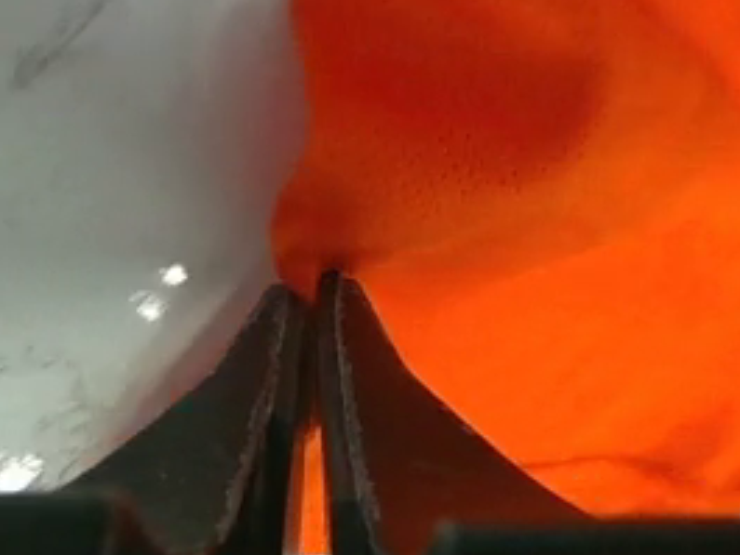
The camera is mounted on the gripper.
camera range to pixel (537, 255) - 16.9 centimeters
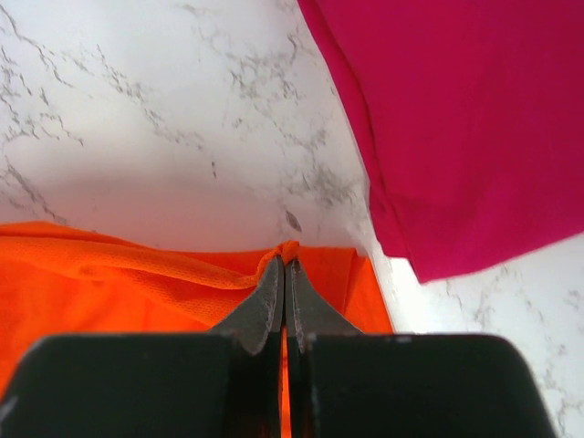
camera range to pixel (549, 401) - 21.2 centimeters
